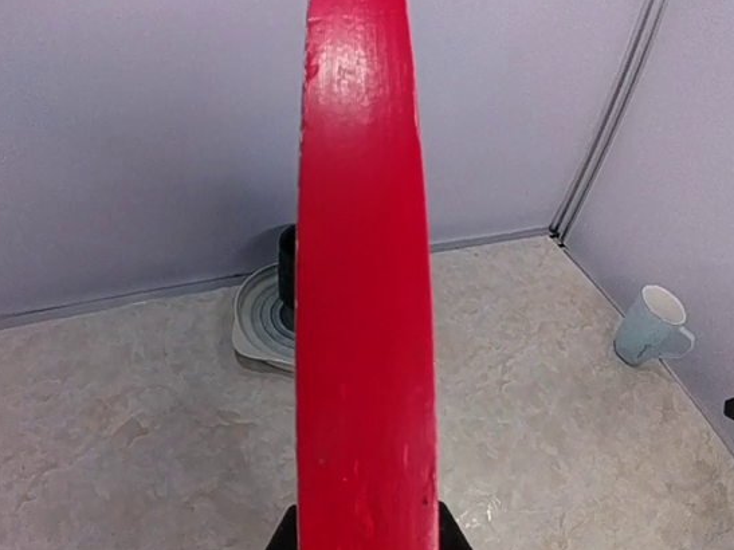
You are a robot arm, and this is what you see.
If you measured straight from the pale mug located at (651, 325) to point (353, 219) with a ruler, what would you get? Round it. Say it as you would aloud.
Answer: sixty-seven centimetres
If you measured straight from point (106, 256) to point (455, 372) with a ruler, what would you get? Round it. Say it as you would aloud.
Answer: forty-eight centimetres
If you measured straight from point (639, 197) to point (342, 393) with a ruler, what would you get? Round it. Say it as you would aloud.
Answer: eighty-seven centimetres
